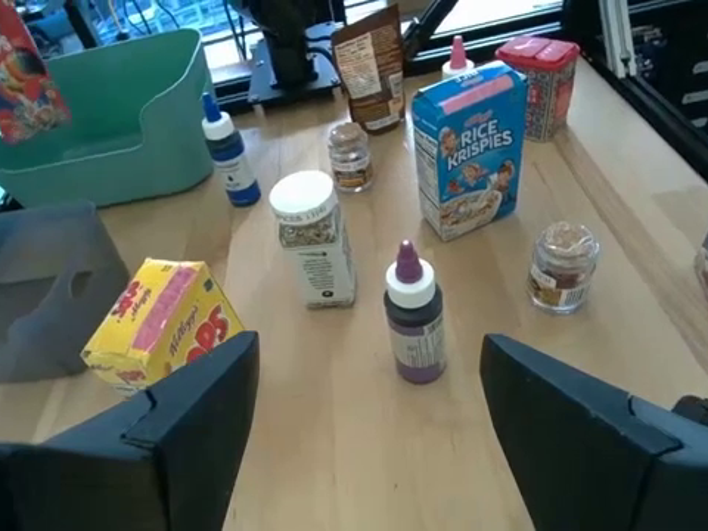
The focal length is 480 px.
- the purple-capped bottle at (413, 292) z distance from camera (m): 0.267
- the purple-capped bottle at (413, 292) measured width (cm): 3.2
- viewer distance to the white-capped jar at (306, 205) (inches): 12.6
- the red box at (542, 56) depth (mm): 435
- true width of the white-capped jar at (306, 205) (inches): 1.8
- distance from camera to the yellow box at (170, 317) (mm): 257
